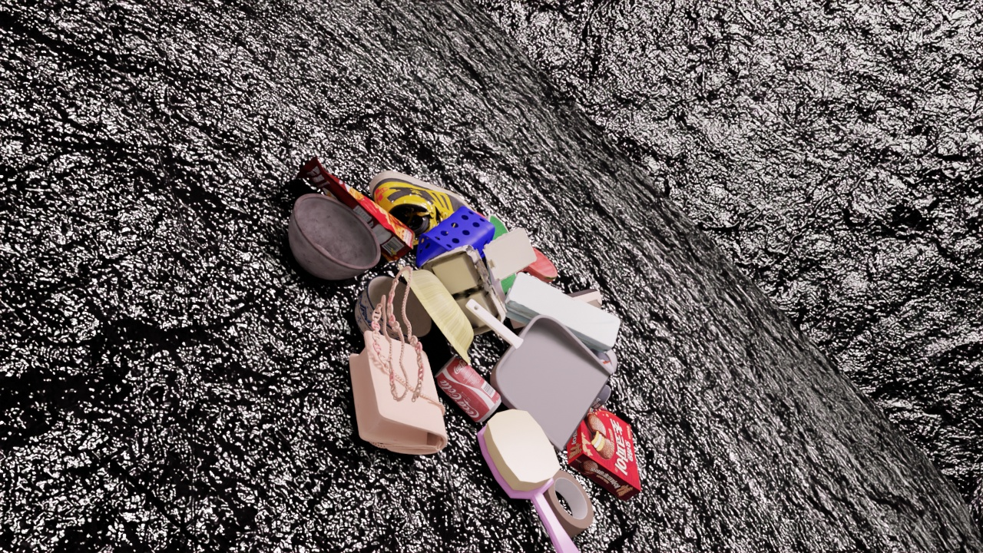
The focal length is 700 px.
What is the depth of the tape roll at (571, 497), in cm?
104.1
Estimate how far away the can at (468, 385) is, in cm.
104.8
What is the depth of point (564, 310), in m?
1.163
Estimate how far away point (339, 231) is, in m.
1.004
